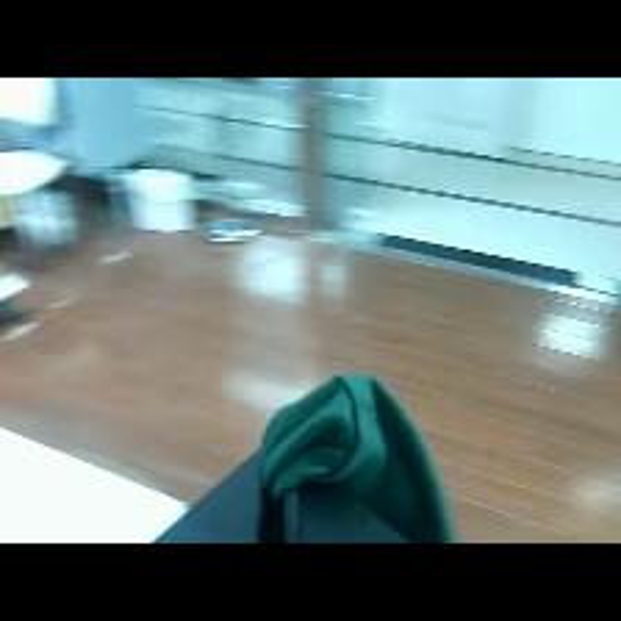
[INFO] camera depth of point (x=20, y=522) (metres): 0.841
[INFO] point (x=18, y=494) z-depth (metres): 0.876
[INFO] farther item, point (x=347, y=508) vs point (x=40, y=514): point (x=40, y=514)
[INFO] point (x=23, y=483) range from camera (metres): 0.891
